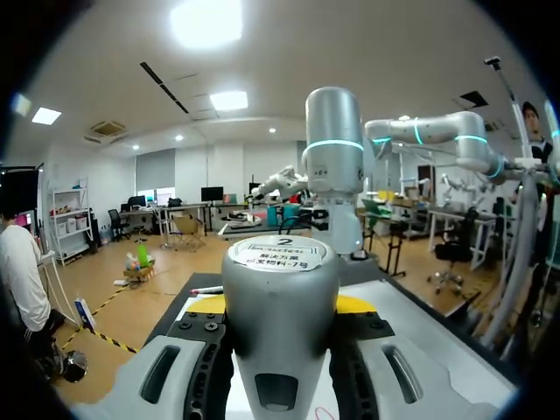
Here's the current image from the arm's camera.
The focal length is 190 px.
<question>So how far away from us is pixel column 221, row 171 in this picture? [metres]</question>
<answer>It's roughly 4.714 metres from the lens.</answer>
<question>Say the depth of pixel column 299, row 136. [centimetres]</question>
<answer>It's about 463.7 centimetres away.</answer>
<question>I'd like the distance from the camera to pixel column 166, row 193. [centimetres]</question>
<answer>Close to 450.7 centimetres.</answer>
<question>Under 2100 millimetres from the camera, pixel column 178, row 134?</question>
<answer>no</answer>
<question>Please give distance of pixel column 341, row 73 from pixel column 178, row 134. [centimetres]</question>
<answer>Looks like 368.3 centimetres.</answer>
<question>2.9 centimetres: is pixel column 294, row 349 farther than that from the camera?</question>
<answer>yes</answer>
